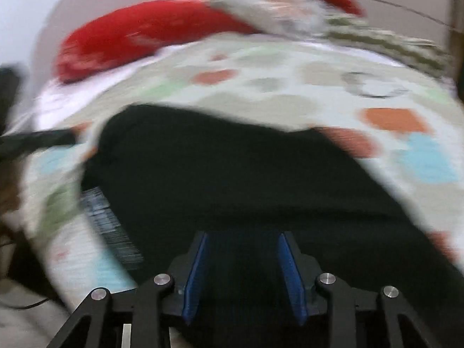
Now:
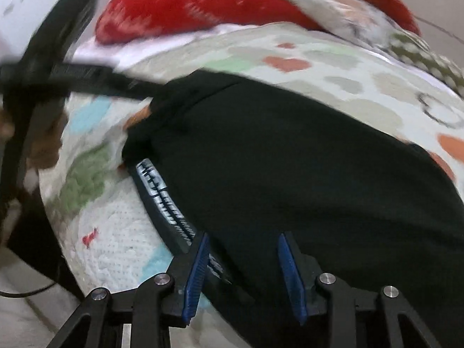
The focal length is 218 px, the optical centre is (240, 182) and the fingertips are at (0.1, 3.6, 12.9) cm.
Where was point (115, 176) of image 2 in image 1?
[78, 204]
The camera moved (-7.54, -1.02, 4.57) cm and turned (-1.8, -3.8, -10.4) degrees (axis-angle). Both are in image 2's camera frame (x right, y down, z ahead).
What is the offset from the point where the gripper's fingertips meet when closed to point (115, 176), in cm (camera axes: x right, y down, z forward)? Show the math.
Match in image 1: (78, 204)
Lens distortion: too large to triangulate
Depth by eye ≈ 20.2 cm
Right of the camera ≈ -13.2 cm
Down from the camera ≈ -0.6 cm
Offset = (right, down, depth) − fingertips = (-13.2, -0.6, 20.2) − (0.1, 3.6, 12.9) = (-13.3, -4.2, 7.3) cm
Is that point where the fingertips would close? no
